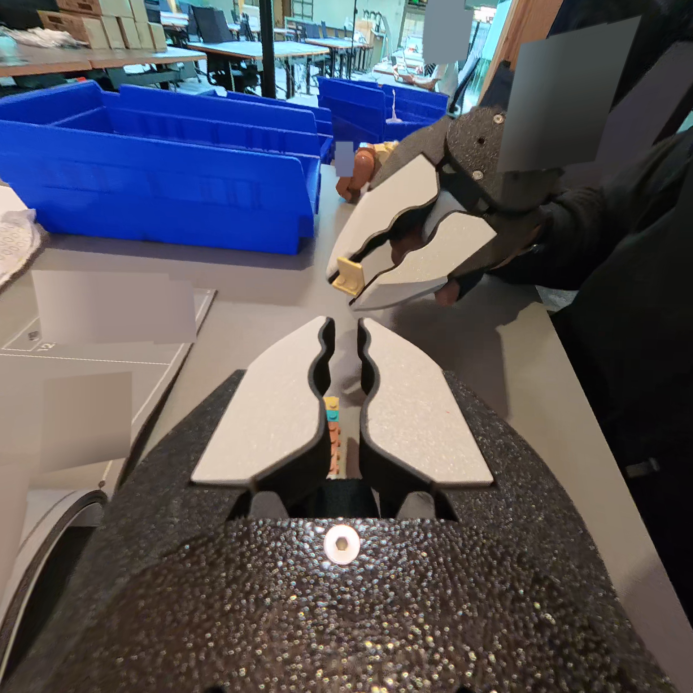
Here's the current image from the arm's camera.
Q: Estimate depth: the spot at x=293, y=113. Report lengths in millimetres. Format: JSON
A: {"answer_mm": 393}
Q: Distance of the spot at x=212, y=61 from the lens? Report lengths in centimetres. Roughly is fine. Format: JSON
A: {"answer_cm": 325}
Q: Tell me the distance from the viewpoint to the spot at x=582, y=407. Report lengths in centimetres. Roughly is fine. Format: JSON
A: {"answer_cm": 23}
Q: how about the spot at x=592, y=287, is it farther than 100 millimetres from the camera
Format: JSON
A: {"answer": true}
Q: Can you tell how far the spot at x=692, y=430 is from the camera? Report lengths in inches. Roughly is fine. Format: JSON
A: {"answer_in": 7}
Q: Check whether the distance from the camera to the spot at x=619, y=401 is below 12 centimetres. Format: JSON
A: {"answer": false}
